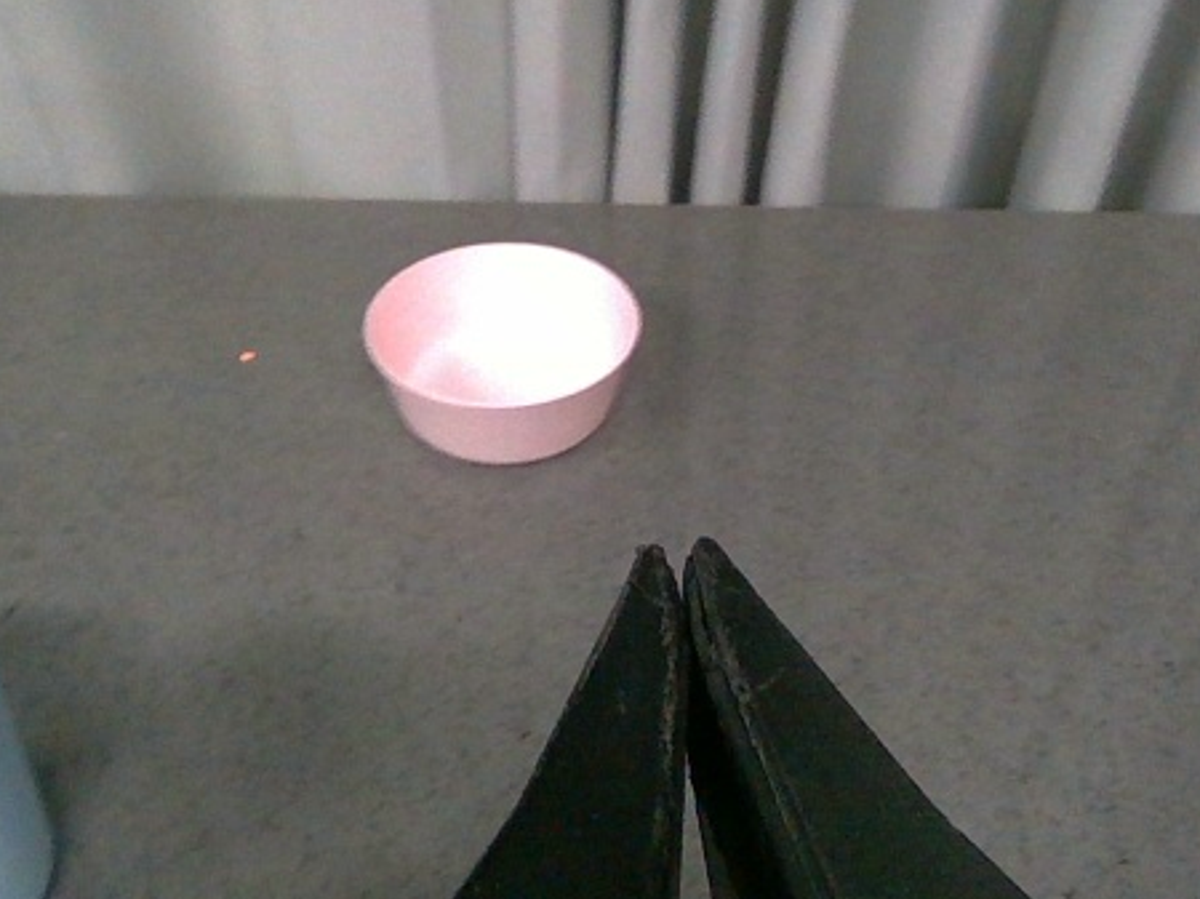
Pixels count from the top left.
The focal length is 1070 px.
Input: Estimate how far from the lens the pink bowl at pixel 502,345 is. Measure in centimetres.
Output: About 52.2 centimetres.
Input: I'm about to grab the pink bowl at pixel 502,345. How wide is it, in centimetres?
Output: 11.5 centimetres
